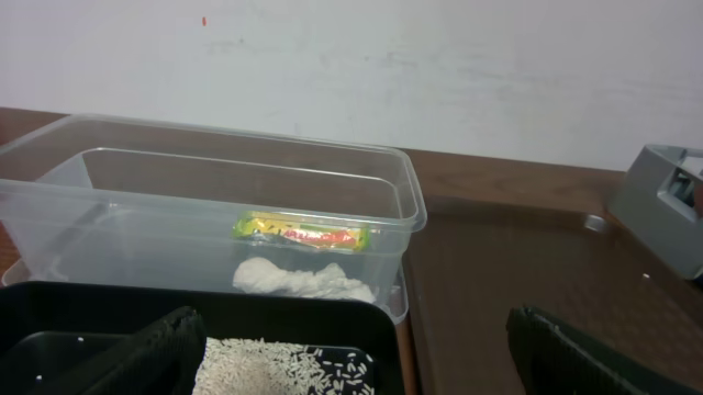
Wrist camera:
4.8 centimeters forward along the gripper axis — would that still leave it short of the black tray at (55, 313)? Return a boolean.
True
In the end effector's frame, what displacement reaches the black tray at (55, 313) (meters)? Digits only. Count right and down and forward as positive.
[-0.211, 0.111, 0.117]
